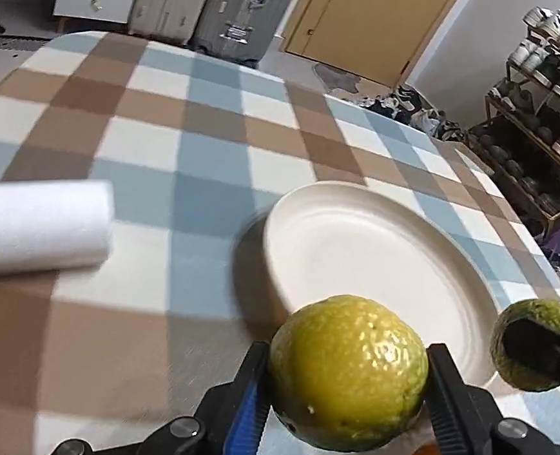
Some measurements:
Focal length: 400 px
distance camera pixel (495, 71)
1.915 meters
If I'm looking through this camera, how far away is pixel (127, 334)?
0.192 meters
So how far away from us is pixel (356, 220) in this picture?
0.330 meters
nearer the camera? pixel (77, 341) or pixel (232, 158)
Pixel (77, 341)
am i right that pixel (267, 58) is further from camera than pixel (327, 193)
Yes
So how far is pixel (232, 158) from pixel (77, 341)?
0.214 meters
